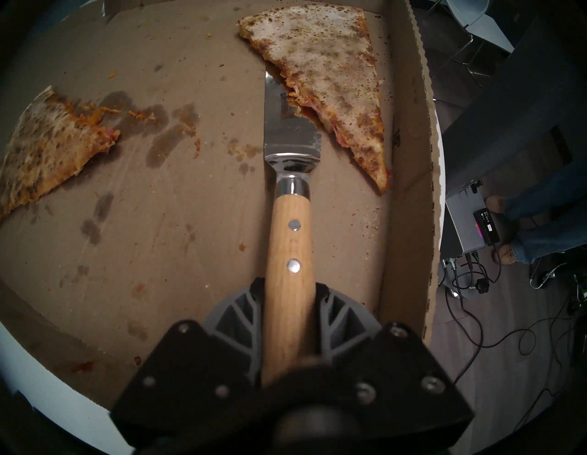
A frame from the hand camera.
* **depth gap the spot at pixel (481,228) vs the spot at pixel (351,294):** 42.9 centimeters
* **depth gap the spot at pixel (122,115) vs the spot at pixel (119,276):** 3.2 centimeters
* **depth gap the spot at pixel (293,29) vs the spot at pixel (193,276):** 4.5 centimeters
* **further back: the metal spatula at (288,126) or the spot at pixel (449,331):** the spot at pixel (449,331)
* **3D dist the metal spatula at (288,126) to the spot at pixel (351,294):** 12.3 centimeters
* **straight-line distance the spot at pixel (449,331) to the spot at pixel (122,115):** 114.0 centimeters
